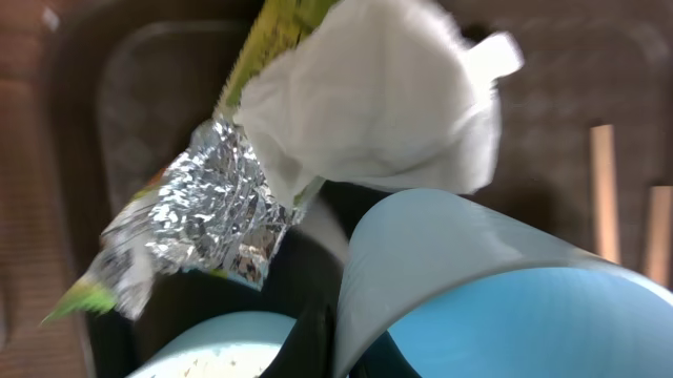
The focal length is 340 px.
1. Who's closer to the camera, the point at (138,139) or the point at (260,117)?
The point at (260,117).
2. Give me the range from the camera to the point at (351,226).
About 16.1 cm.
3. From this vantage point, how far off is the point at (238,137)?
About 12.4 cm.
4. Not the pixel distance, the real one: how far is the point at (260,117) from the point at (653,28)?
About 19.8 cm.
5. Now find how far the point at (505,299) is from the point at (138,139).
About 15.3 cm.
